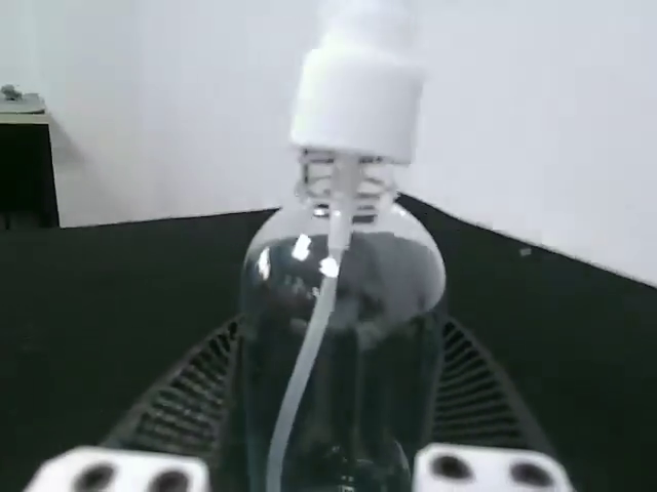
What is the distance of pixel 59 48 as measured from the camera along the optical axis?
61.03 inches

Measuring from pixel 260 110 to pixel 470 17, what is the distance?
0.446 m

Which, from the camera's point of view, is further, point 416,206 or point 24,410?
point 416,206

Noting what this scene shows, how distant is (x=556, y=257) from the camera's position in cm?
33.3

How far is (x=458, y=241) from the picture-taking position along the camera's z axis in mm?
351

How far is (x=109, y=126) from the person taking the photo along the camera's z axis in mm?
1567

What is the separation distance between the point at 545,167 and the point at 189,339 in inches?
12.32

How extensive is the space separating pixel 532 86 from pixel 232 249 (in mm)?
276

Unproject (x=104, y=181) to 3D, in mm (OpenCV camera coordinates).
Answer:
(-781, -213, 1677)

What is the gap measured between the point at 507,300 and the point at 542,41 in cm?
23.0

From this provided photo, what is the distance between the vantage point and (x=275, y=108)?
753mm

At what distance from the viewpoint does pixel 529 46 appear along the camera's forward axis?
382 millimetres

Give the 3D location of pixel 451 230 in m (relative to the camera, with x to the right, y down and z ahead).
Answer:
(0.104, -0.009, 0.376)

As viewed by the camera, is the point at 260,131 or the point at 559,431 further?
the point at 260,131

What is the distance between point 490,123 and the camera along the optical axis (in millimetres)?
420

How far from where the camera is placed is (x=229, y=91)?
2.925 feet

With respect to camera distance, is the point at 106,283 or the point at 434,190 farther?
the point at 434,190

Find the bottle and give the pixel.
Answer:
(339, 338)
